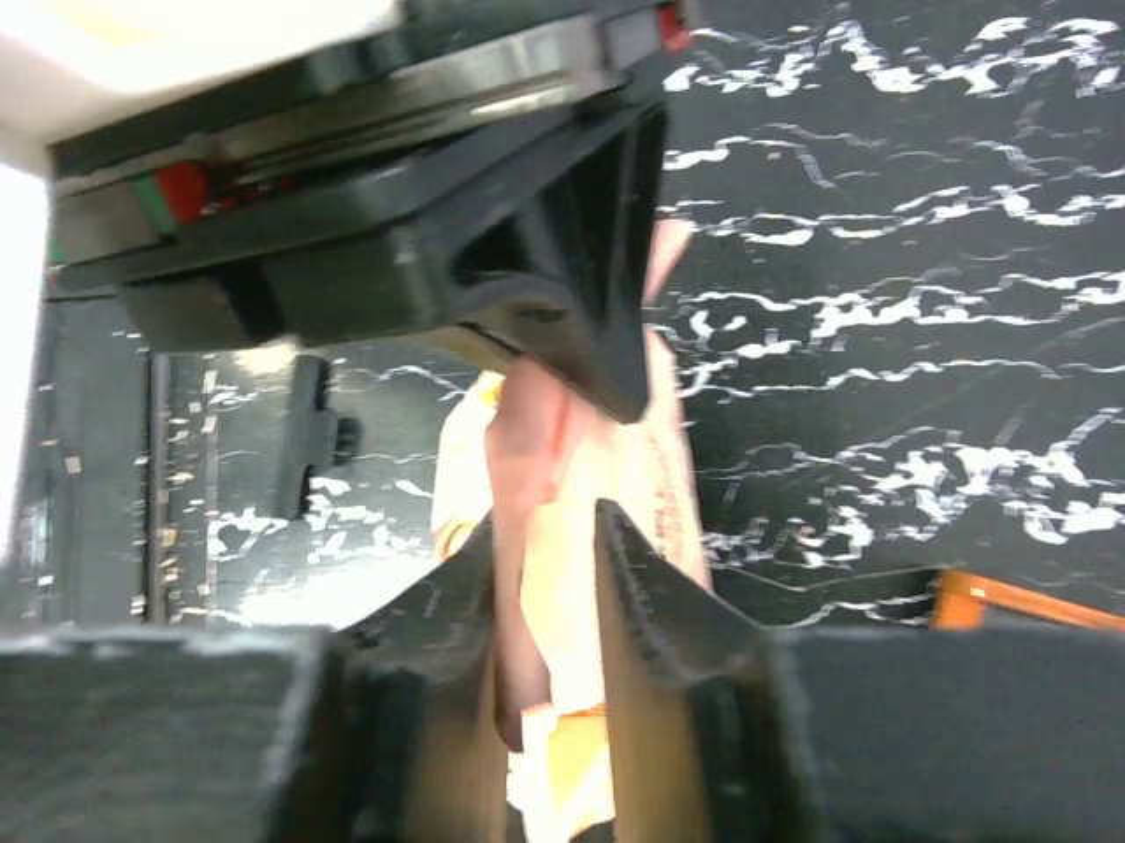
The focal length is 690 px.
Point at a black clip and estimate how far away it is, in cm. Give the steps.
Location: (322, 439)
Edge pixels: (285, 435), (356, 446)
Apparent span = √((356 - 285)² + (446 - 435)²) = 72 px
True span ≈ 4.5 cm
Depth = focal length × true span / apparent span = 690 × 4.5 / 72 = 43.1 cm
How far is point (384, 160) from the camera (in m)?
0.074
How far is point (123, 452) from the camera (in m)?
0.426
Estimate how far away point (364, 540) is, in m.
0.414
